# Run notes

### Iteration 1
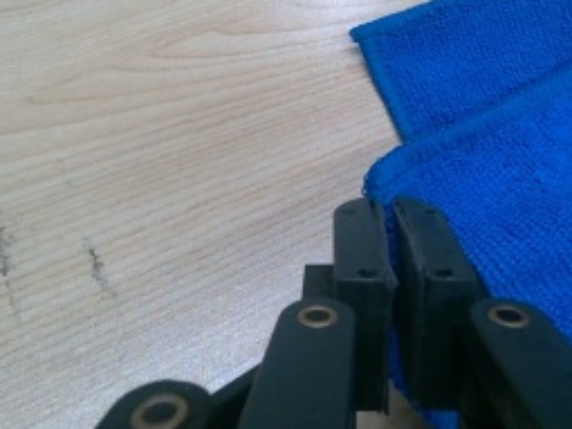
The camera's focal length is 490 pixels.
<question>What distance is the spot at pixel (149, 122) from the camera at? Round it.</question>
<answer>About 15 centimetres.</answer>
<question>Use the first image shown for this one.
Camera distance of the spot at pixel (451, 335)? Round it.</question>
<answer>Depth: 7 centimetres.</answer>

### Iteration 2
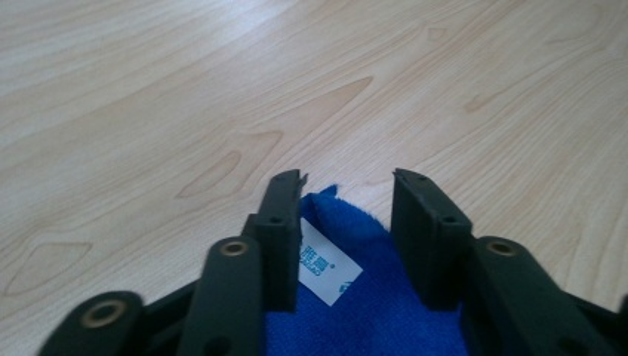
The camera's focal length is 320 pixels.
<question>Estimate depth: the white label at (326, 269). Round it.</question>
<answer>It's about 14 centimetres away.</answer>
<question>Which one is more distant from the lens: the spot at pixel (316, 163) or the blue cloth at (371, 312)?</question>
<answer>It's the spot at pixel (316, 163).</answer>
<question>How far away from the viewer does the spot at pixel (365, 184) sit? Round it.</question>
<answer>I'd estimate 17 centimetres.</answer>
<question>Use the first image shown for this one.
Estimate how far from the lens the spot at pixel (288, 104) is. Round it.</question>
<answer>Around 16 centimetres.</answer>
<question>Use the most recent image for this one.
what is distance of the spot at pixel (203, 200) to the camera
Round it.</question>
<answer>Its depth is about 15 centimetres.</answer>
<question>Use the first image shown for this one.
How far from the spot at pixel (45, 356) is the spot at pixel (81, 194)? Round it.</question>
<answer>I'd say 4 centimetres.</answer>
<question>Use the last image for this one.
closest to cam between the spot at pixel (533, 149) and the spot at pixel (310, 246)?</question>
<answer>The spot at pixel (310, 246) is closer to the camera.</answer>
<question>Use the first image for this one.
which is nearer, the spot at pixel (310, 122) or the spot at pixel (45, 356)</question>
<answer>The spot at pixel (45, 356) is nearer the lens.</answer>
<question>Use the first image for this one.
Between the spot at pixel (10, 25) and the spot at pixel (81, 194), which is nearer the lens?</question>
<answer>The spot at pixel (81, 194) is nearer the lens.</answer>
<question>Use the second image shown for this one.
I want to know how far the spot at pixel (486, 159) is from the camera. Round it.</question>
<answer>That's 19 centimetres.</answer>
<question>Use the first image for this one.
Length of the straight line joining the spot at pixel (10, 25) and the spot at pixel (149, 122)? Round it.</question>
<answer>About 7 centimetres apart.</answer>
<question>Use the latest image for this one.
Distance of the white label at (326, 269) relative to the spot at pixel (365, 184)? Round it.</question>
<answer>Around 5 centimetres.</answer>
